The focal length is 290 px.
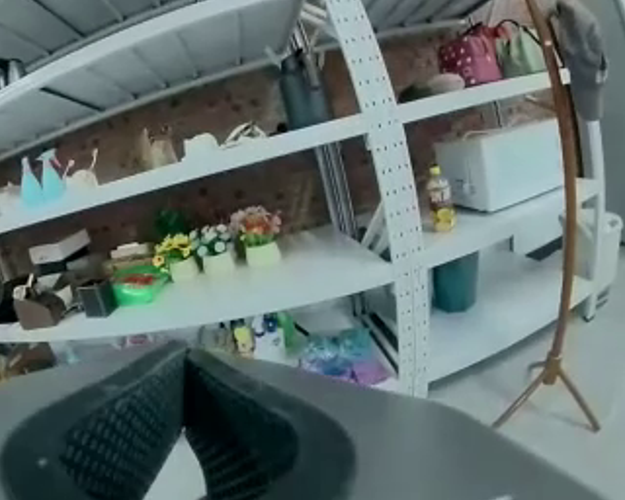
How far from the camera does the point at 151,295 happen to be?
0.91 metres

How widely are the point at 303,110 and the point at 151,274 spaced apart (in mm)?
808

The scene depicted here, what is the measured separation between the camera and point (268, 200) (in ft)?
4.71

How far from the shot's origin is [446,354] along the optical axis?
113.7cm

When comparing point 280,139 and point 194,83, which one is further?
point 194,83

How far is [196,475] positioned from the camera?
927mm

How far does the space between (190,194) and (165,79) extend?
0.56 metres

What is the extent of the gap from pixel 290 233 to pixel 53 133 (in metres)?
1.34

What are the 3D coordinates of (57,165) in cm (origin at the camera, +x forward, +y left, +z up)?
(72.5, 85.2, 27.8)

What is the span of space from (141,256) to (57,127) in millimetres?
801

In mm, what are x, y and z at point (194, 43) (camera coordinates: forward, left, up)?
(772, 340, 678)

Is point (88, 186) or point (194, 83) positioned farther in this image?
point (194, 83)

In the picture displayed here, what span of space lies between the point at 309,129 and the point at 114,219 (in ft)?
3.78

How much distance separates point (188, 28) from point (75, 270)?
110.3cm

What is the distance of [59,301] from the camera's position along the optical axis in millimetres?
792

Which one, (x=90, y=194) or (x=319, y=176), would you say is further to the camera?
(x=319, y=176)

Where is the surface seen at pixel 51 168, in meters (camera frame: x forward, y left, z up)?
(0.700, 0.853, 0.257)

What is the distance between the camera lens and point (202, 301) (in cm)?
88.8

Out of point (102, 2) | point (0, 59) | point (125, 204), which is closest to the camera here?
point (0, 59)

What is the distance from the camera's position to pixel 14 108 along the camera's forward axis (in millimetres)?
580

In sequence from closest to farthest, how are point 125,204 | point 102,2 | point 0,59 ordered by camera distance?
point 0,59 < point 102,2 < point 125,204

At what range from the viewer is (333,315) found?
1.50 m

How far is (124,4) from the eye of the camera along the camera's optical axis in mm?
848
